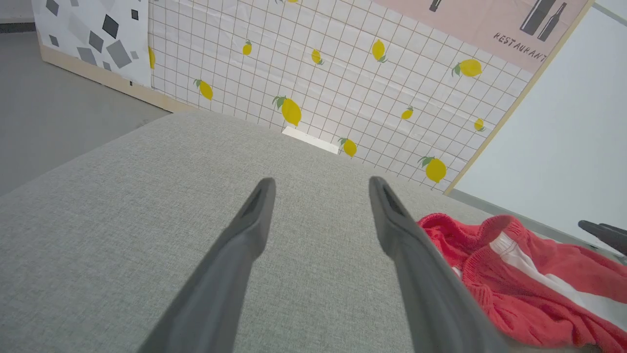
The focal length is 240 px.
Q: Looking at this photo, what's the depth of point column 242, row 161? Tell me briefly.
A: Approximately 317 mm.
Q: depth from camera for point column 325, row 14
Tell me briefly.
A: It's 717 mm away.
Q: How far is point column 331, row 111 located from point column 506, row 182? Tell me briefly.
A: 850 mm
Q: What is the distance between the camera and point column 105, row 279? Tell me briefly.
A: That's 163 mm.
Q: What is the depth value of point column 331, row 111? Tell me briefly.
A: Estimated at 868 mm.
